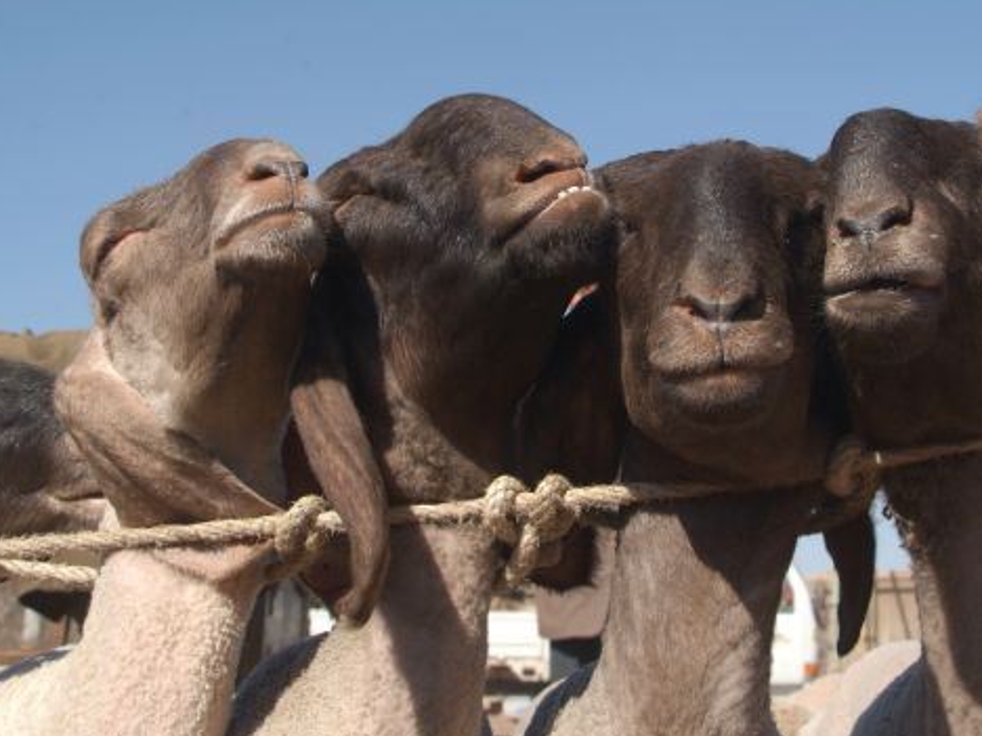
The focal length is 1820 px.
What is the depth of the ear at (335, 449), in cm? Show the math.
Endpoints: (321, 275), (355, 626)
True size ≈ 23.7 cm
Size in pixels = √((355 − 321)² + (626 − 275)²) = 353 px
Distance = focal length × true size / size in pixels = 1820 × 23.7 / 353 = 122.2 cm
